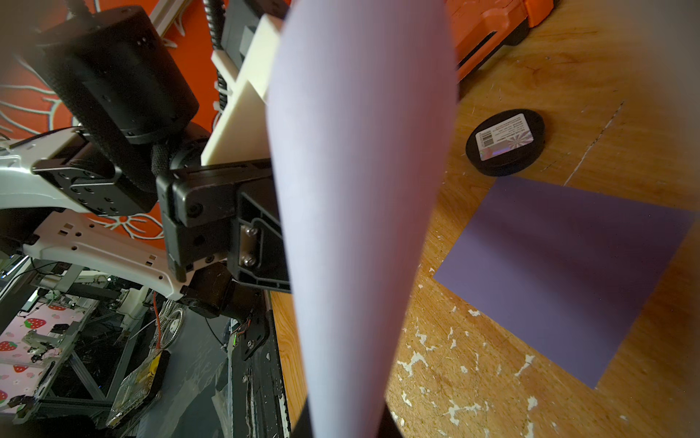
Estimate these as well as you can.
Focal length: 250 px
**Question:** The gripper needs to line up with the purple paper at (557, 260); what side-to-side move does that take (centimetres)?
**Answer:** 19.6 centimeters right

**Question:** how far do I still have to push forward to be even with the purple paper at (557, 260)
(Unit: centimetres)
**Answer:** approximately 12.2 centimeters

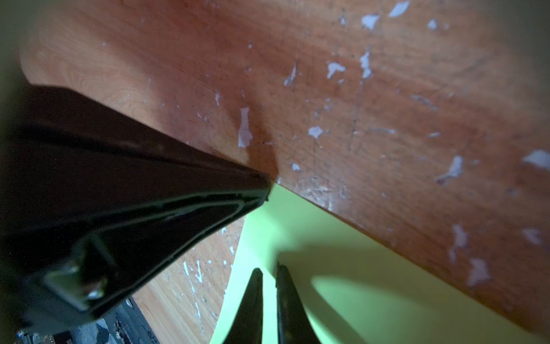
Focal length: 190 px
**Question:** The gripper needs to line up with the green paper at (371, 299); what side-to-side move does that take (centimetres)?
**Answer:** 4.1 centimeters right

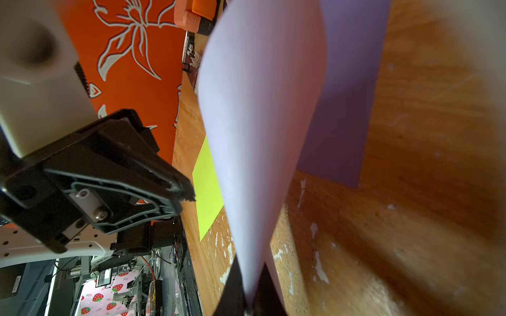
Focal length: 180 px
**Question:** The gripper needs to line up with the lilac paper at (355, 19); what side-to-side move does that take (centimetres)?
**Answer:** 6.4 centimeters right

